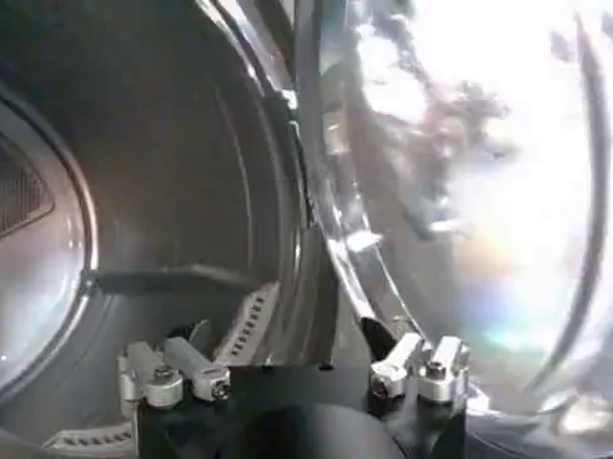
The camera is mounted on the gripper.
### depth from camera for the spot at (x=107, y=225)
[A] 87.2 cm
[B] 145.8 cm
A

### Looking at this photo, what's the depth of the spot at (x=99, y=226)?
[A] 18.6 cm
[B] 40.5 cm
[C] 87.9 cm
C

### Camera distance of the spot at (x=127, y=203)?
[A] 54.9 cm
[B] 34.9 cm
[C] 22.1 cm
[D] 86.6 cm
D

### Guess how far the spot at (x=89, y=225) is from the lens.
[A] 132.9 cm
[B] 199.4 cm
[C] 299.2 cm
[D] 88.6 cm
D

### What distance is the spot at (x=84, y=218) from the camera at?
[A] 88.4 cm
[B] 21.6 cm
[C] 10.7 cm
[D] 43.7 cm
A

